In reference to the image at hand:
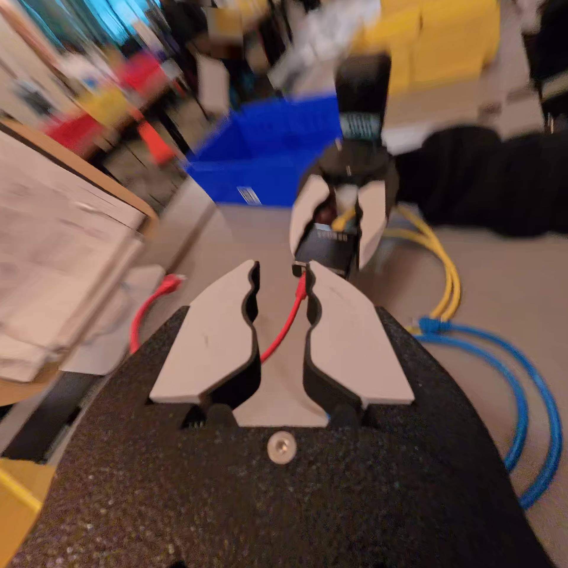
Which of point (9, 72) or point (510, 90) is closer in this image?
point (510, 90)

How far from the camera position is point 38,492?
0.694ft

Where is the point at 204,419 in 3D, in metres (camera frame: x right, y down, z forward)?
(-0.022, 0.037, 0.065)

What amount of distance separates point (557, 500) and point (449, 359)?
0.360 feet

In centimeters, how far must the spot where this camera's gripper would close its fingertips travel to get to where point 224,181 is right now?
40.7

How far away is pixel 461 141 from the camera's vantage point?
10.80 inches

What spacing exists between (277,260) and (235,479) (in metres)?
0.37

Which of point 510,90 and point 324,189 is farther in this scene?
point 510,90

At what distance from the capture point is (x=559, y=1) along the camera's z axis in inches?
20.13

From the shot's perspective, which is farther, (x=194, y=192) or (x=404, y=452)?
(x=194, y=192)

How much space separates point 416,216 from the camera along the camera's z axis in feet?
1.15

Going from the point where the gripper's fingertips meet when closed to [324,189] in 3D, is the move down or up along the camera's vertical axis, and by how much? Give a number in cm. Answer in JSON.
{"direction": "up", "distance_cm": 9.3}

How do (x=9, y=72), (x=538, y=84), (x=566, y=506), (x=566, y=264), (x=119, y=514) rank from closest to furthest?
1. (x=119, y=514)
2. (x=566, y=506)
3. (x=566, y=264)
4. (x=538, y=84)
5. (x=9, y=72)

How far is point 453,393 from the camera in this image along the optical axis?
6.3 centimetres

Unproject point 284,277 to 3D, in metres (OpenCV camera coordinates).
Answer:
(0.000, -0.011, 0.380)

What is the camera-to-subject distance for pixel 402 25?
0.60 meters

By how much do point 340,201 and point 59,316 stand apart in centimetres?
39.0

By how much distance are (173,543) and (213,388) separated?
0.097ft

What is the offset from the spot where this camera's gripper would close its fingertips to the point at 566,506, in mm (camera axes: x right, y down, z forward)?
(201, 168, 26)

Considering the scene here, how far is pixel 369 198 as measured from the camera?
24.3 cm

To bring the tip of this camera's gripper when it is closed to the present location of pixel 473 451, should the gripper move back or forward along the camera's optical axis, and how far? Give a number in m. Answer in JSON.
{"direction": "back", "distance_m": 0.091}

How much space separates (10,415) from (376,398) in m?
0.65

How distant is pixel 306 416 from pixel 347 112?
319 mm

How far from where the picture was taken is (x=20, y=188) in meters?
0.32

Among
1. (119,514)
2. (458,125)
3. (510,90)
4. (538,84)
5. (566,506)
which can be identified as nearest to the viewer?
(119,514)

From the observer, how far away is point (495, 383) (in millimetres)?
220

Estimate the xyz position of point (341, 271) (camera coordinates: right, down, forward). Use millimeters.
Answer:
(52, -12, 215)
